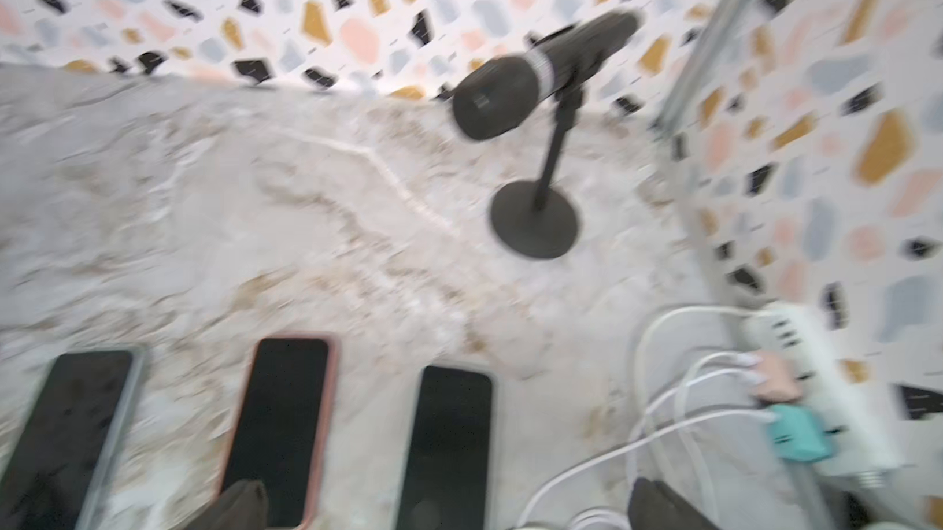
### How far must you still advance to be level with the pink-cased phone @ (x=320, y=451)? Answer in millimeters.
Along the gripper's pointing direction, the pink-cased phone @ (x=320, y=451) lies ahead of the fingertips by 160 mm.

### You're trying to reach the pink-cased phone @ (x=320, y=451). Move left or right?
To grasp the pink-cased phone @ (x=320, y=451), the jaws have to slide left.

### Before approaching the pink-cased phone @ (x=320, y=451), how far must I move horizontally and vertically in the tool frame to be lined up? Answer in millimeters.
The in-plane displacement from the gripper axis to the pink-cased phone @ (x=320, y=451) amounts to 109 mm to the left and 168 mm down.

